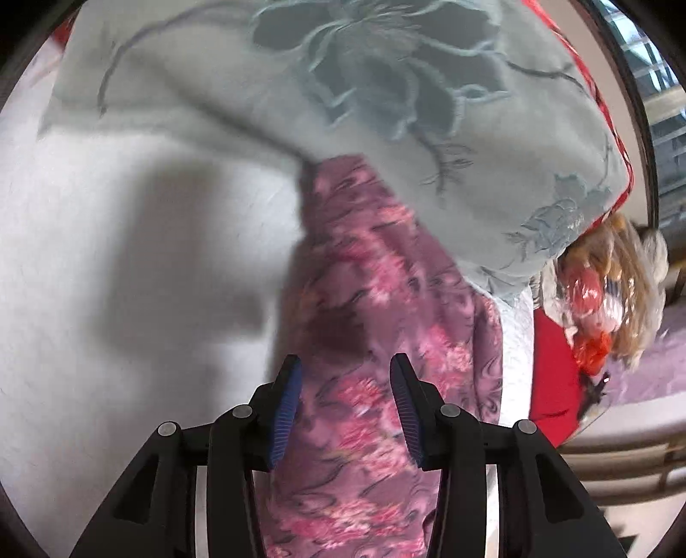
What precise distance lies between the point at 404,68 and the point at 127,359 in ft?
0.84

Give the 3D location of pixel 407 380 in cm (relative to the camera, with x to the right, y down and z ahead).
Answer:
(2.4, 3.5, 9.6)

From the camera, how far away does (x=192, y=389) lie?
0.15 m

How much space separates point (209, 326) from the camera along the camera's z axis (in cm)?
16.8

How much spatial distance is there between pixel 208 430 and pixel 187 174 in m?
0.20

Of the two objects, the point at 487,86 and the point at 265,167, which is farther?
the point at 265,167

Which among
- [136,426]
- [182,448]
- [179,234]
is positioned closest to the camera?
[182,448]

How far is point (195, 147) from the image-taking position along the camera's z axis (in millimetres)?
187

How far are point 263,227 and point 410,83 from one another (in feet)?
0.51

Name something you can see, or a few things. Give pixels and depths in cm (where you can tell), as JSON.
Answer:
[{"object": "bagged stuffed toy", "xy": [600, 291]}, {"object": "red cloth", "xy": [552, 386]}, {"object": "grey flowered pillow", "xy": [386, 107], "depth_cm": 13.7}, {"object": "white bedspread", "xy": [128, 258], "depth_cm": 14.3}]

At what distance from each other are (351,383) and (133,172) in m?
0.23

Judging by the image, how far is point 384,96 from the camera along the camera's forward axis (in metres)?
0.13

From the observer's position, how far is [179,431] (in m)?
0.06

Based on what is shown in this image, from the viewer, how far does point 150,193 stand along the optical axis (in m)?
0.16

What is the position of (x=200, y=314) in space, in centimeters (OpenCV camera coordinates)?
(-10.2, 1.8, 16.7)

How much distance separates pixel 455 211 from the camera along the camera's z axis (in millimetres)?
224

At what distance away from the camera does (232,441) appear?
0.200 feet

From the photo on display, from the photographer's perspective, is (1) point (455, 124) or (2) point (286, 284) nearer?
(1) point (455, 124)
